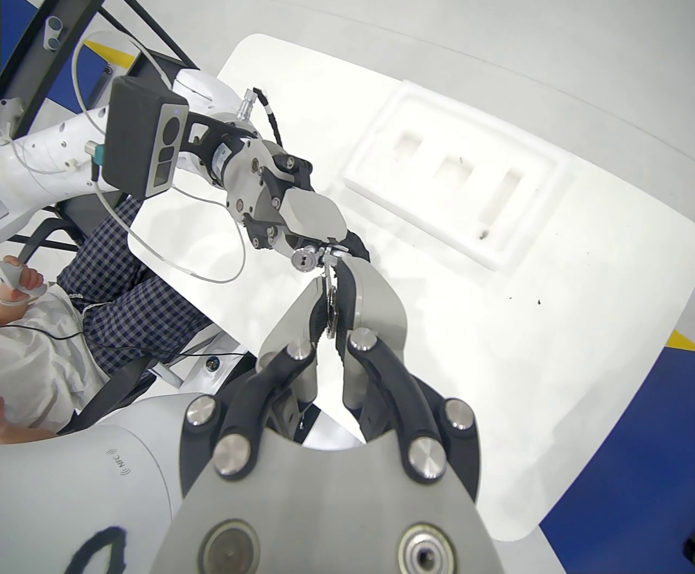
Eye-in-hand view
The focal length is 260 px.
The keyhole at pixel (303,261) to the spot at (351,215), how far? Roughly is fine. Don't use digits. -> thirty-two centimetres
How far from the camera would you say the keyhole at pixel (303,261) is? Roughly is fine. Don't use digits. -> nineteen centimetres
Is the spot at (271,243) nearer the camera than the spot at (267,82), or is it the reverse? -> the spot at (271,243)
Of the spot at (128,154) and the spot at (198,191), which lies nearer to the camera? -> the spot at (128,154)
